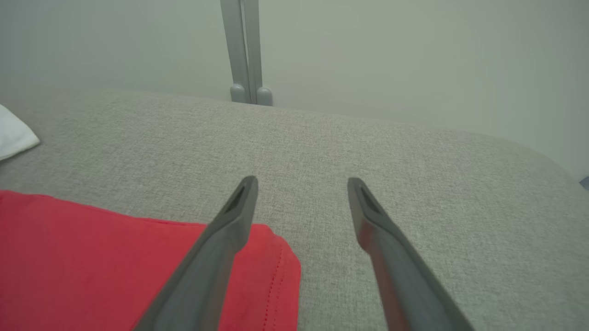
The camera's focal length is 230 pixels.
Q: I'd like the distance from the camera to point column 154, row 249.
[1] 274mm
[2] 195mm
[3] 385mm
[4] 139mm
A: 4
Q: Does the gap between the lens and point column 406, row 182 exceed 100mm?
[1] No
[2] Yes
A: 2
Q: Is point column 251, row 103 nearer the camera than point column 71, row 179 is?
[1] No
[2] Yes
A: 1
